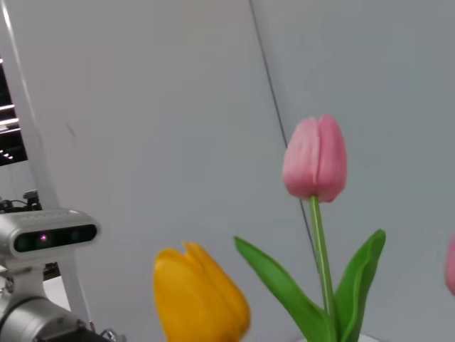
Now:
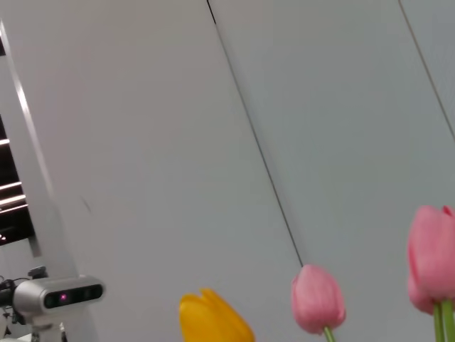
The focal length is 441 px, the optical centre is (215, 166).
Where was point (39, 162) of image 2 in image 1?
[18, 78]
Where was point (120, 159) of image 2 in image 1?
[110, 81]
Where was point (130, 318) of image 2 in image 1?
[116, 255]
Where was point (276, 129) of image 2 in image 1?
[290, 58]
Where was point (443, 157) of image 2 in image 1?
out of view
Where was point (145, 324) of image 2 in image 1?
[132, 261]
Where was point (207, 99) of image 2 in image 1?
[214, 17]
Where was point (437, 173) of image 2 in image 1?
out of view
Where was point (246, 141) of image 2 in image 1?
[255, 70]
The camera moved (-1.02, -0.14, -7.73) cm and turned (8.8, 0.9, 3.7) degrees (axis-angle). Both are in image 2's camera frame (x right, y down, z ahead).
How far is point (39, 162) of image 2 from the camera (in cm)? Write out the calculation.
Same point in image 1: (18, 78)
Lens distortion: small
With the camera's turn undone = (18, 78) rotated by (-8.8, -0.9, -3.7) degrees = (10, 159)
Parallax in x = 10 − 39 = -29 px
Pixels from centre = 10 − 215 = -205 px
Depth = (focal length × move right − pixels from centre × move ahead) / parallax = (441 × (-1.02) − (-205) × (-7.73)) / (-29) = (-449.82 − 1584.65) / (-29) = -2034.47 / (-29) = 70.2 cm
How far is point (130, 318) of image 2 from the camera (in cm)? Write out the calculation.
Same point in image 1: (116, 255)
Lens distortion: small
With the camera's turn undone = (116, 255) rotated by (-8.8, -0.9, -3.7) degrees = (112, 336)
Parallax in x = 112 − 130 = -18 px
Pixels from centre = 112 − 215 = -103 px
Depth = (focal length × move right − pixels from centre × move ahead) / parallax = (441 × (-1.02) − (-103) × (-7.73)) / (-18) = (-449.82 − 796.19) / (-18) = -1246.01 / (-18) = 69.2 cm
